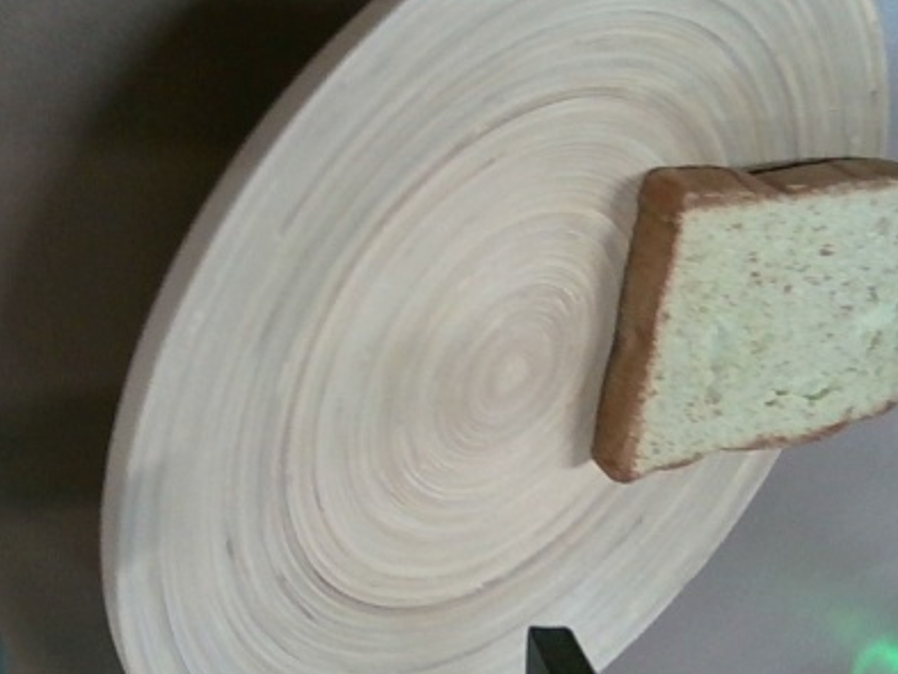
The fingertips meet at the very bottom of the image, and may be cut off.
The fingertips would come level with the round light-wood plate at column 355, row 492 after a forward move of 10.6 cm.
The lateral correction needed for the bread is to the right.
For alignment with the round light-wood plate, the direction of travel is right.
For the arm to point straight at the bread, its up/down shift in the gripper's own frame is 5.7 cm up.
